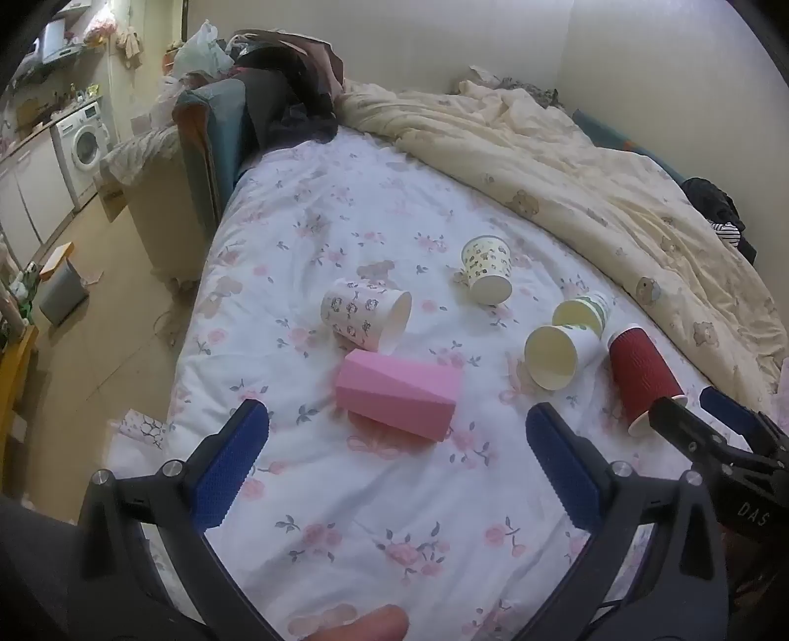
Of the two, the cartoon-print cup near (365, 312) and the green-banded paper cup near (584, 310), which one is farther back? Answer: the green-banded paper cup
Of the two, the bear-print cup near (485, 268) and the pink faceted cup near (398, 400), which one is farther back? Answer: the bear-print cup
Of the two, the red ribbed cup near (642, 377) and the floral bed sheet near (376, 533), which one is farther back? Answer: the red ribbed cup
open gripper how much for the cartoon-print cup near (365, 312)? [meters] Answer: 0.061 m
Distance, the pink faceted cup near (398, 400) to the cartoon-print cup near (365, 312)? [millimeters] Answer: 86 mm
